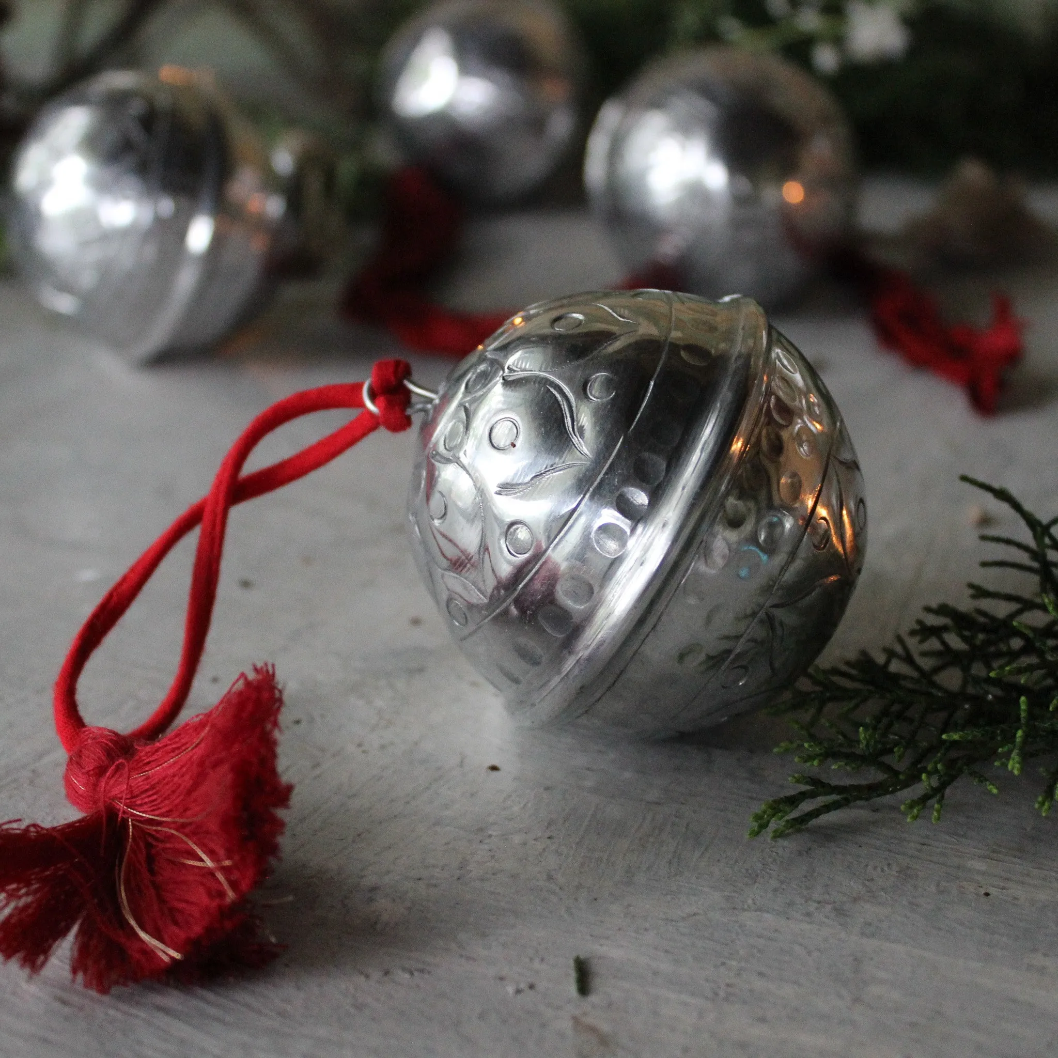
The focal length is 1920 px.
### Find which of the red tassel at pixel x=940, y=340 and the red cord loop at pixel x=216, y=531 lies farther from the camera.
The red tassel.

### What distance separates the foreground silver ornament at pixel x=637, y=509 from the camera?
276 mm.

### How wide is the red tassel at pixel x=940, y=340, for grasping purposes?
24 mm.

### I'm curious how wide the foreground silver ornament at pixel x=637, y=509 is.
67 mm.

